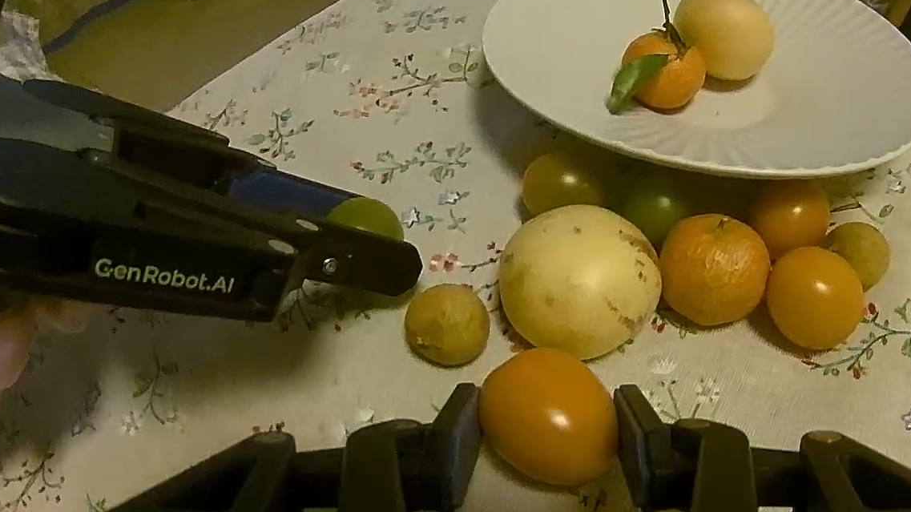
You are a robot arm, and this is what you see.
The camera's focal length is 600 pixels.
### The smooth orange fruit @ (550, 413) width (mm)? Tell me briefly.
Somewhere near 30 mm.

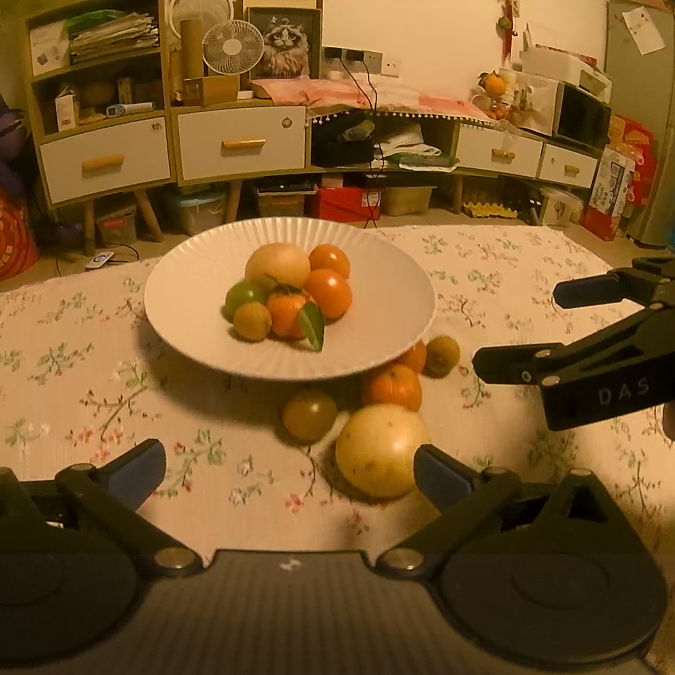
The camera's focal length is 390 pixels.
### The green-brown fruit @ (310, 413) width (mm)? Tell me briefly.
Somewhere near 32 mm.

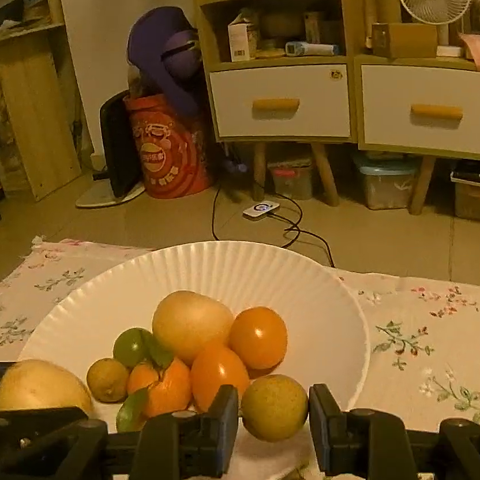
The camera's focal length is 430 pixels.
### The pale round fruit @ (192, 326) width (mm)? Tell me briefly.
Somewhere near 47 mm.

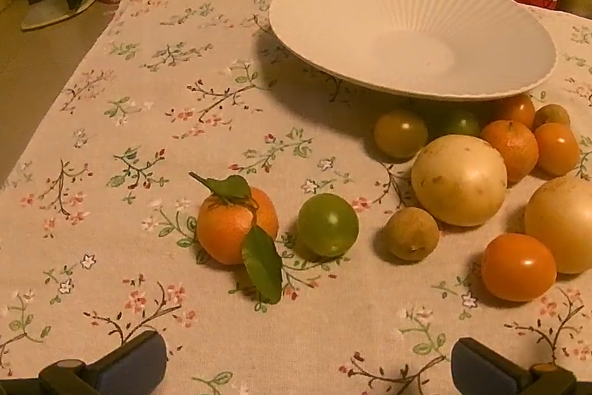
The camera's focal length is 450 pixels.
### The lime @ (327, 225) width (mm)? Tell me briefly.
Somewhere near 30 mm.

